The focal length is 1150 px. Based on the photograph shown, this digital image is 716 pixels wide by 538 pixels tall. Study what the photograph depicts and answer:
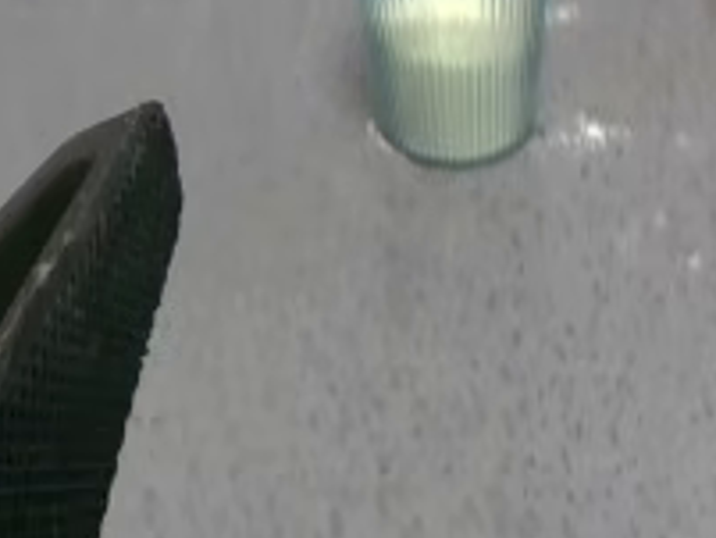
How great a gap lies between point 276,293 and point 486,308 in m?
0.082

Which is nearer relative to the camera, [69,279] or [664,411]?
[69,279]

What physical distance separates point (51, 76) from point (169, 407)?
231 millimetres

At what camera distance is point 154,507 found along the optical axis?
391mm

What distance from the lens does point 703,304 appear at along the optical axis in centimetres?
42.8

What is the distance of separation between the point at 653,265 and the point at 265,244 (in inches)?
6.19

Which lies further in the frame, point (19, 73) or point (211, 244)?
point (19, 73)

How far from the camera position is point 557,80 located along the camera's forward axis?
540 mm

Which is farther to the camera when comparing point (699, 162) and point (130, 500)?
point (699, 162)

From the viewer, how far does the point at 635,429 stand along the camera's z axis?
1.281 feet

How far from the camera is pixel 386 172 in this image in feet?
1.652

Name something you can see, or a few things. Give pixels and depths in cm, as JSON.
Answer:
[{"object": "cup", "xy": [450, 12], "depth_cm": 44.4}]

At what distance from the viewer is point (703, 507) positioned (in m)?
0.367

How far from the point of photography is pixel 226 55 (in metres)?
0.581

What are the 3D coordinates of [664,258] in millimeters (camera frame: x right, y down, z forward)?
(122, -4, 447)

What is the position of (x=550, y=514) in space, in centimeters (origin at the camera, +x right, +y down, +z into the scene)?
(6.3, 7.9, 37.2)

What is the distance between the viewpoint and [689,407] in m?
0.395

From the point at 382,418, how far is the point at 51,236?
31.4 cm
